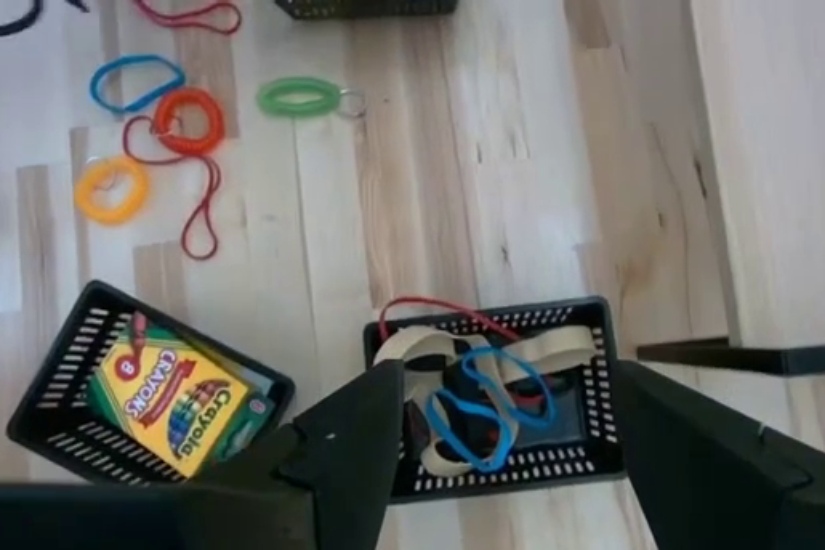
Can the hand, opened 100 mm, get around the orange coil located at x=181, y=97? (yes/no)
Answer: yes
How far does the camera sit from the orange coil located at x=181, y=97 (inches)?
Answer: 15.7 in
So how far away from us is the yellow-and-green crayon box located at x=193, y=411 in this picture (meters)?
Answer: 0.344 m
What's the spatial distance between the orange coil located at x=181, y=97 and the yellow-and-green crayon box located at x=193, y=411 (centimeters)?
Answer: 23.9 cm
